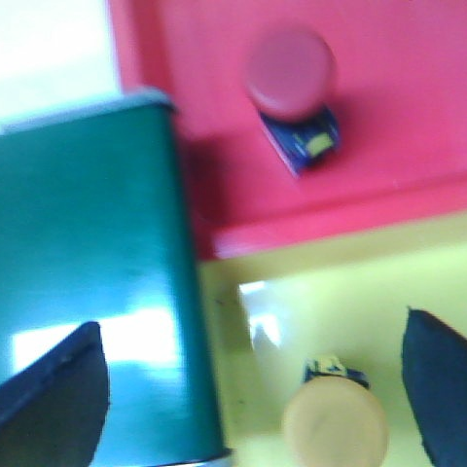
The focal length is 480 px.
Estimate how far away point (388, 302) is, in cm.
24.9
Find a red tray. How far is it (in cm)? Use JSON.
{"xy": [446, 102], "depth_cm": 26.1}
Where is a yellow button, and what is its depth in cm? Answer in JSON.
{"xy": [334, 418], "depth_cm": 17.4}
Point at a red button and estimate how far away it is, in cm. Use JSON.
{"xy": [290, 68], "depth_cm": 19.1}
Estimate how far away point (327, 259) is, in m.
0.25
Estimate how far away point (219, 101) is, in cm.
27.8
